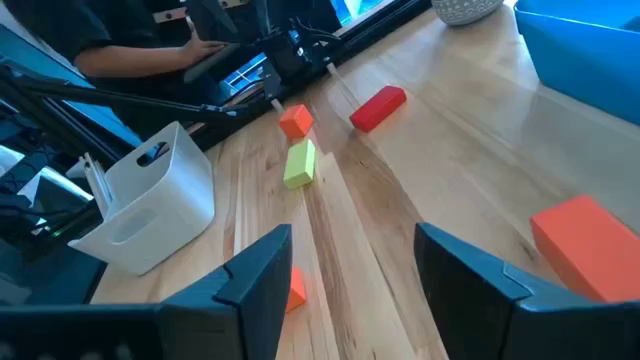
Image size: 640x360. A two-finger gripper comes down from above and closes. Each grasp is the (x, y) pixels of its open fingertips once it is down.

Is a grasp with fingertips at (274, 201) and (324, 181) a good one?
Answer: No

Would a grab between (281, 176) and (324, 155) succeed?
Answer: Yes

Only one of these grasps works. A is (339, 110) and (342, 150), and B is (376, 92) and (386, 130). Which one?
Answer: B

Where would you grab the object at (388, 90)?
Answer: [[344, 123], [384, 128]]

